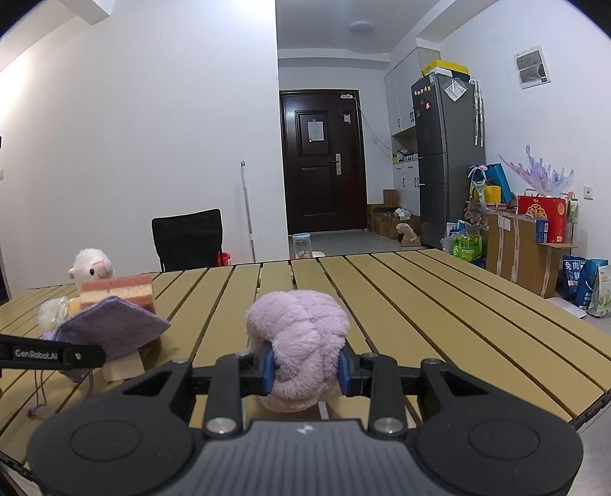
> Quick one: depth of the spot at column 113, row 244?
1.65 m
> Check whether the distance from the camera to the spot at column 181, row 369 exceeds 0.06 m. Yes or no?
yes
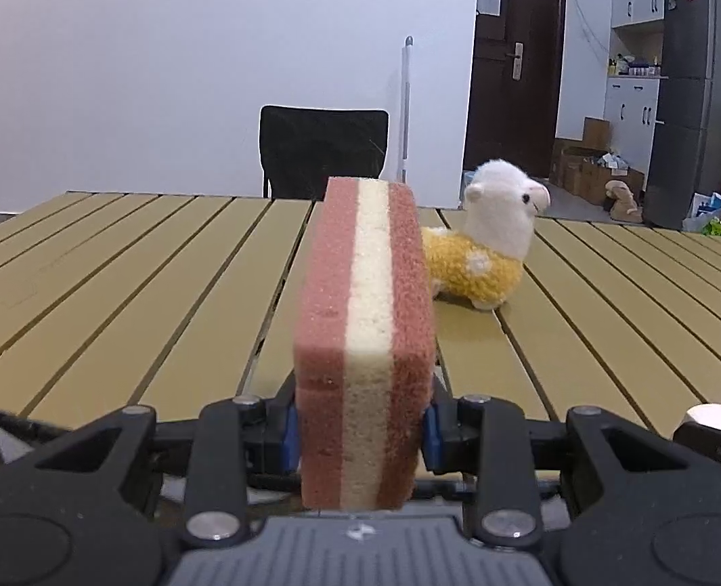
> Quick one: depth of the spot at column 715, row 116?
2.16 m
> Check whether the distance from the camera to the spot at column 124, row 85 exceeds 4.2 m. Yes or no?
no
